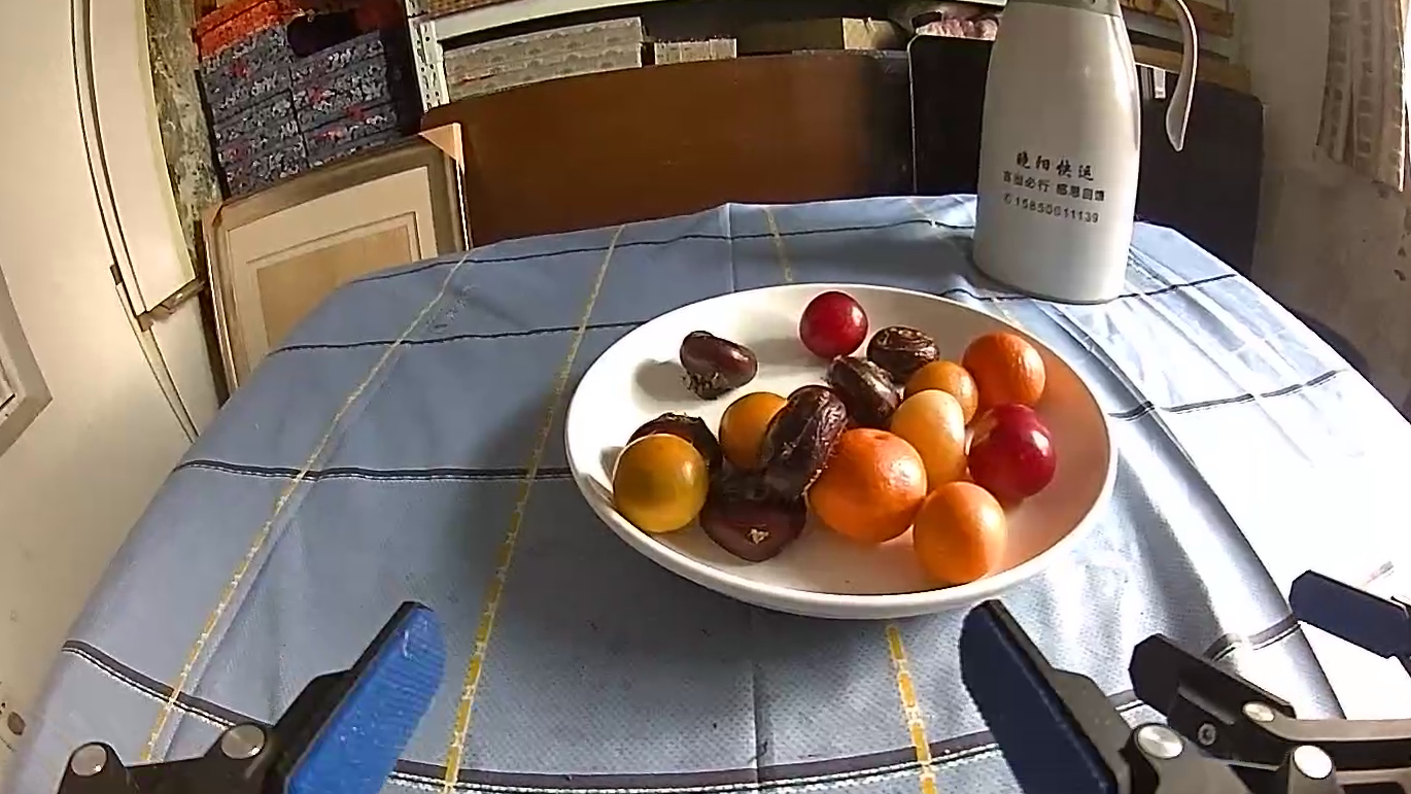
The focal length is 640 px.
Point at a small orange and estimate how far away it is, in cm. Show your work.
Location: (866, 495)
Opposite edges: (843, 534), (902, 439)
Apparent span = sqrt((902 - 843)^2 + (534 - 439)^2) = 112 px
Physical span ≈ 4.2 cm
Depth = focal length * physical span / apparent span = 640 * 4.2 / 112 = 24.0 cm
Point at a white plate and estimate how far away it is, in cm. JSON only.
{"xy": [826, 575], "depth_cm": 23.1}
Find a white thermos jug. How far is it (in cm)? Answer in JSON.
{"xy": [1061, 92], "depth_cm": 35.9}
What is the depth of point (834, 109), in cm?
108.4
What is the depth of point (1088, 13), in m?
0.32
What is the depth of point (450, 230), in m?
1.09
